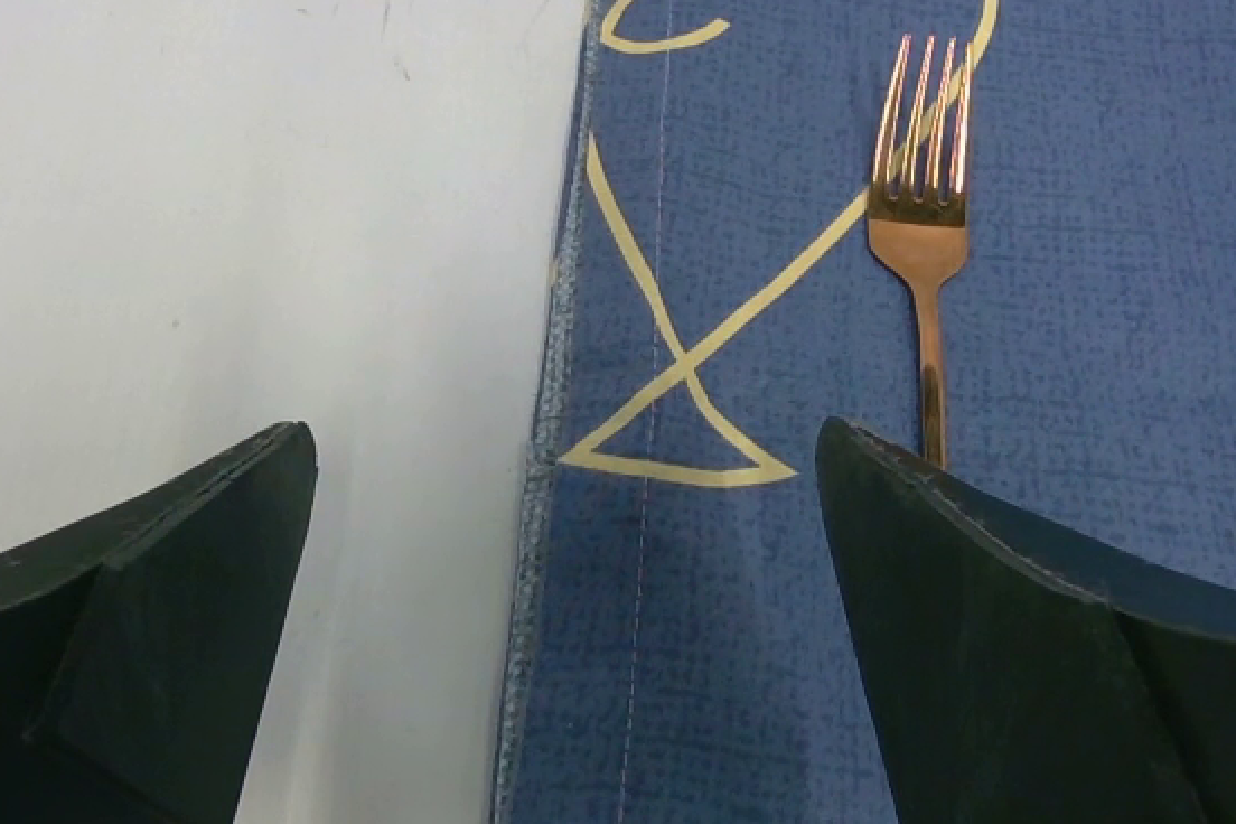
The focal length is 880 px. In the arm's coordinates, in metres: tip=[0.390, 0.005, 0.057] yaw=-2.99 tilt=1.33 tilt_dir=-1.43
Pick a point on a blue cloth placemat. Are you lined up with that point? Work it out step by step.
Blue cloth placemat: at (686, 724)
Spot straight below the gripper: (560, 504)
Offset right in the picture ≈ 0.024 m
Offset up in the picture ≈ -0.042 m
Picture right, in the arm's axes = (cos(yaw), sin(yaw)) = (cos(-2.99), sin(-2.99)) = (-0.989, -0.151)
Picture up, in the arm's axes = (-sin(yaw), cos(yaw)) = (0.151, -0.989)
Move = offset right · picture right + offset up · picture up = 0.024 · (-0.989, -0.151) + (-0.042) · (0.151, -0.989) = (-0.030, 0.038) m
Goal = tip + move = (0.390, 0.005) + (-0.030, 0.038) = (0.360, 0.043) m
Distance to move = √((-0.030)² + 0.038²) = 0.048 m
Lined up (within 0.02 m)? 0.048 ≥ 0.02, so no
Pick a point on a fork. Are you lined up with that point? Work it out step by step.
Fork: at (914, 209)
Spot straight below the gripper: (560, 504)
Offset right in the picture ≈ 0.086 m
Offset up in the picture ≈ 0.072 m
Picture right, in the arm's axes = (cos(yaw), sin(yaw)) = (cos(-2.99), sin(-2.99)) = (-0.989, -0.151)
Picture up, in the arm's axes = (-sin(yaw), cos(yaw)) = (0.151, -0.989)
Move = offset right · picture right + offset up · picture up = 0.086 · (-0.989, -0.151) + 0.072 · (0.151, -0.989) = (-0.074, -0.084) m
Goal = tip + move = (0.390, 0.005) + (-0.074, -0.084) = (0.316, -0.079) m
Distance to move = √((-0.074)² + (-0.084)²) = 0.112 m
Lined up (within 0.02 m)? 0.112 ≥ 0.02, so no
